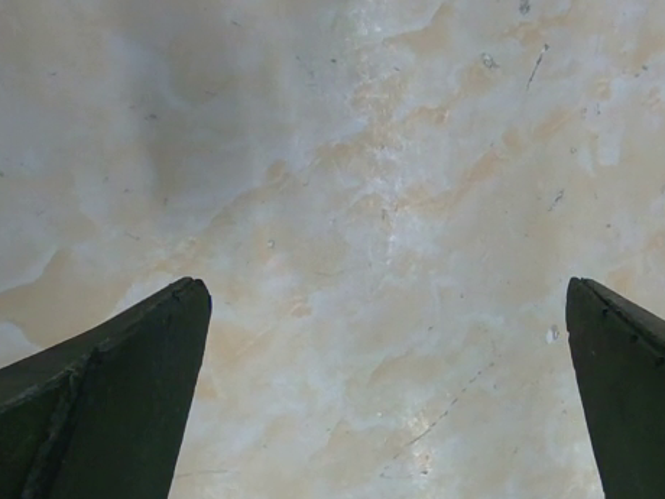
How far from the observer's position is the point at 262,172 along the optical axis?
20.8cm

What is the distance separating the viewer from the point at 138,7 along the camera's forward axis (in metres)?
0.180

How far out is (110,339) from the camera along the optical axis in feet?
0.355

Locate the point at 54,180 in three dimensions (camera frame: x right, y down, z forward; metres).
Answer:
(-0.081, -0.021, 0.189)

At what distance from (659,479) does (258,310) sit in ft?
0.497

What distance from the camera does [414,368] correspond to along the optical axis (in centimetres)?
25.8

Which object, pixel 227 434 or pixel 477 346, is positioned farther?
pixel 477 346

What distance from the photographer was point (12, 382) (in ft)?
0.298

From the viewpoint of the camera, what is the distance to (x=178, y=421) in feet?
0.439

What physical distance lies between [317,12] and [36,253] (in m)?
0.113

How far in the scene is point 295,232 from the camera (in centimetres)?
22.0

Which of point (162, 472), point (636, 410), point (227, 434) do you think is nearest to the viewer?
point (636, 410)

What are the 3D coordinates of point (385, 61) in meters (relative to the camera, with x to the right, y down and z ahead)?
(0.018, -0.064, 0.209)

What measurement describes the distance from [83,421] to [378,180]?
0.148 m

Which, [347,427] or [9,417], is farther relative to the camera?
[347,427]

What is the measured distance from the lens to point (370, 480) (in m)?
0.270

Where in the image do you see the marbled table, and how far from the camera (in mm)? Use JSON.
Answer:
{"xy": [383, 84], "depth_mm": 212}

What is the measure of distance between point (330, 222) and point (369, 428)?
0.093 m
